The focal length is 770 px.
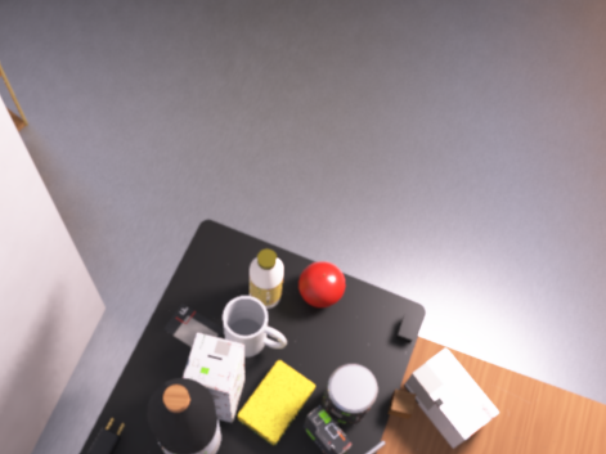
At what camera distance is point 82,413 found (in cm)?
181.7

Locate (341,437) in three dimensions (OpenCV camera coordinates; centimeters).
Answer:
(5.7, 31.2, 113.9)

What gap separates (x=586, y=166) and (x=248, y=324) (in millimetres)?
1323

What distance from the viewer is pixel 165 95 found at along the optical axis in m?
2.22

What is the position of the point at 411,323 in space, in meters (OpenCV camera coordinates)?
(0.180, 0.161, 1.289)

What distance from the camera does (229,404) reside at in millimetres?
1106

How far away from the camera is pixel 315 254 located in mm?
2034

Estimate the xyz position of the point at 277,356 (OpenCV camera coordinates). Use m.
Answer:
(-0.043, 0.215, 1.273)

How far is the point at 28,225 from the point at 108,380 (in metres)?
0.63

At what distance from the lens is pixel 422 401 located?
4.031 feet

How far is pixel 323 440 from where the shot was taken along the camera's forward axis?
1.15m

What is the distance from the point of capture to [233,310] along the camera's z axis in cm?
123.4

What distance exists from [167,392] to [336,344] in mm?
424

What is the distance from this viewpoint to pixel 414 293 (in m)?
2.00

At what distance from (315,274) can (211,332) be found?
20.0 cm

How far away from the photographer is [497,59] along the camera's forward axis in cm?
234.9
